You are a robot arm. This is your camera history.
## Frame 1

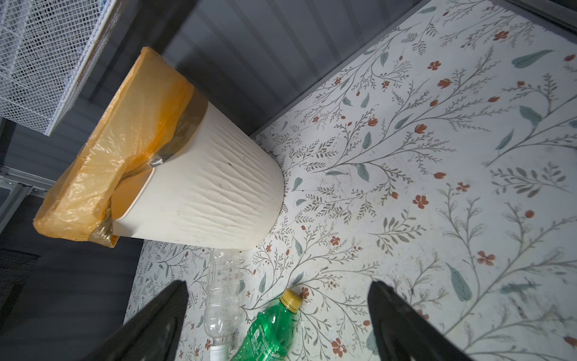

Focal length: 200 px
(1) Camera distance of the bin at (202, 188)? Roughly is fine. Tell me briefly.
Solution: Somewhere near 28 cm.
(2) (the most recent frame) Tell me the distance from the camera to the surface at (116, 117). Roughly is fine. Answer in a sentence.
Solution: The camera is 20 cm from the surface at (116, 117).
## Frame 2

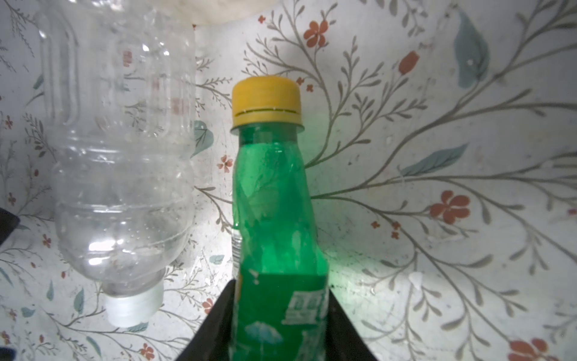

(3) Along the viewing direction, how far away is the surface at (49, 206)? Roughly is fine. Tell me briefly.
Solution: Around 19 cm.
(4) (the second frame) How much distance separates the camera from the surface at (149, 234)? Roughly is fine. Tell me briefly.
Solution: Roughly 10 cm from the viewpoint.
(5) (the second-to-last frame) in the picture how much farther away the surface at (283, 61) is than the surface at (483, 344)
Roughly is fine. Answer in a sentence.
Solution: It's 28 cm deeper.
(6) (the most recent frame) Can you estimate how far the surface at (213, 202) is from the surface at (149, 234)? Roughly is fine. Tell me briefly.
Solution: ~4 cm
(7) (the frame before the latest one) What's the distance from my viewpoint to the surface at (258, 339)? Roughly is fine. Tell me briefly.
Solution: Approximately 29 cm.
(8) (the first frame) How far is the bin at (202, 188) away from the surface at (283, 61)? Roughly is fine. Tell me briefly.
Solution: Around 35 cm, point to point.
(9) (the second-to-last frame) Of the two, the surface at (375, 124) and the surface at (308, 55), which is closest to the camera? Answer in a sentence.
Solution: The nearer one is the surface at (375, 124).
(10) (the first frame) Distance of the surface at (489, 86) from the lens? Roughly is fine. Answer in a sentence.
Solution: The surface at (489, 86) sits about 26 cm away.
